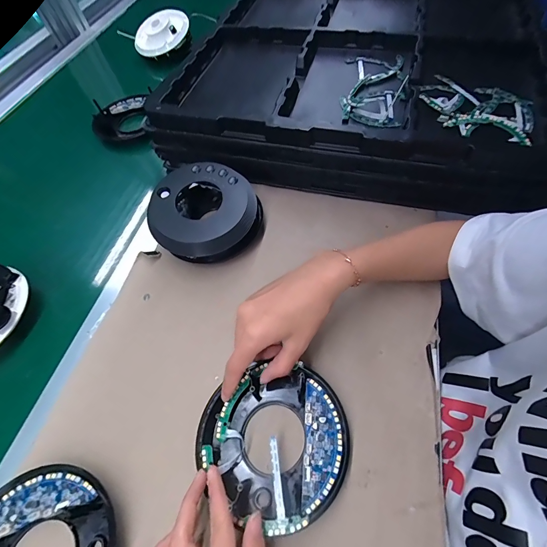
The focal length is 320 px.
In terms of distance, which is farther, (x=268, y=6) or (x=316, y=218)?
(x=268, y=6)

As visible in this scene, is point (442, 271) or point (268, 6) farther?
point (268, 6)

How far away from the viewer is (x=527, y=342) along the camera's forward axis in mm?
276

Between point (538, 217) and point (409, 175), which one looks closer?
point (538, 217)

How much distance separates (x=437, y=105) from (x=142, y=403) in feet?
1.590

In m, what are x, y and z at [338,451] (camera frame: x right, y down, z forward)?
(0.057, 0.152, 0.278)

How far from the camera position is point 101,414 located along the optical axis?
12.92 inches

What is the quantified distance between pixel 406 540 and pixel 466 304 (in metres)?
0.217

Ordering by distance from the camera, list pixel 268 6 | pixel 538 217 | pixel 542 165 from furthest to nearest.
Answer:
pixel 268 6, pixel 542 165, pixel 538 217

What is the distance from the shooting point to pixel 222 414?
30.4cm

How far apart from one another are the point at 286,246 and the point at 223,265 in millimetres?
84

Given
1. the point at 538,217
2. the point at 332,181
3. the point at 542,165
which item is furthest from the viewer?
the point at 332,181

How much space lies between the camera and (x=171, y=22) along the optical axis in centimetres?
62.1

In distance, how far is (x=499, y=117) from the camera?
35.6 centimetres

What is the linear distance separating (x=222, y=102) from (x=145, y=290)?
0.278 meters

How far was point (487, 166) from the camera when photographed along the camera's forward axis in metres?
0.329

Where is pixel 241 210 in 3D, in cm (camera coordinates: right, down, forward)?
(-3.7, -7.5, 37.4)

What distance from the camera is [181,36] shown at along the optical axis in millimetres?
620

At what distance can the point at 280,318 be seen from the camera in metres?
0.269

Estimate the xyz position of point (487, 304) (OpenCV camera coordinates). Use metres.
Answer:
(0.204, 0.029, 0.291)

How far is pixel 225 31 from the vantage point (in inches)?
19.43

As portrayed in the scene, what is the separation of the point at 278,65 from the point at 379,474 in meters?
0.515

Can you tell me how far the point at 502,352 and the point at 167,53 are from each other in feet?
2.526
